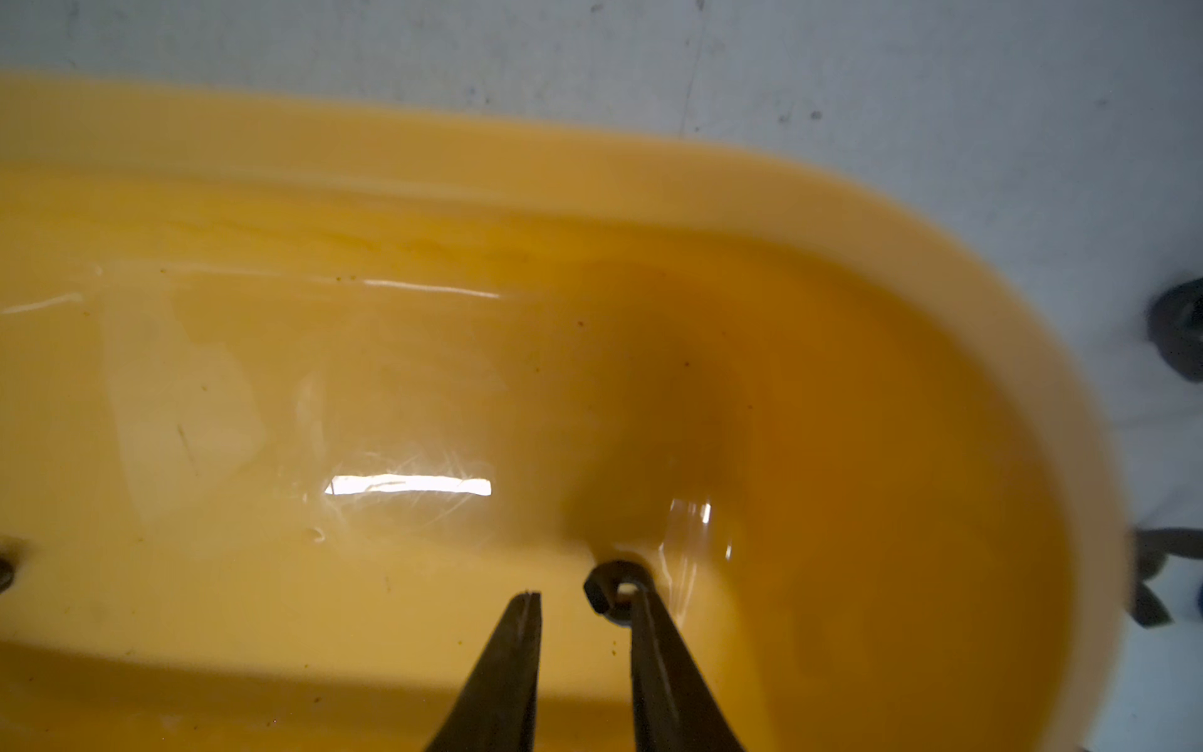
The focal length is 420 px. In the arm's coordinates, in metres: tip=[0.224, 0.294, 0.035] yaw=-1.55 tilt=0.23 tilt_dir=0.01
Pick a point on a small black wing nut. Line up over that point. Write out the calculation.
Small black wing nut: at (595, 589)
Going straight down, the gripper lands at: (593, 566)
Offset right in the picture ≈ 0.001 m
Offset up in the picture ≈ -0.005 m
Picture right, in the arm's axes = (cos(yaw), sin(yaw)) = (cos(-1.55), sin(-1.55)) = (0.021, -1.000)
Picture up, in the arm's axes = (-sin(yaw), cos(yaw)) = (1.000, 0.021)
Move = offset right × picture right + offset up × picture up = 0.001 × (0.021, -1.000) + (-0.005) × (1.000, 0.021) = (-0.005, -0.001) m
Target = tip + move = (0.224, 0.294) + (-0.005, -0.001) = (0.219, 0.293) m
Length of the move = √((-0.005)² + (-0.001)²) = 0.005 m
Lined up to begin with (within 0.02 m)? 0.005 < 0.02, so yes
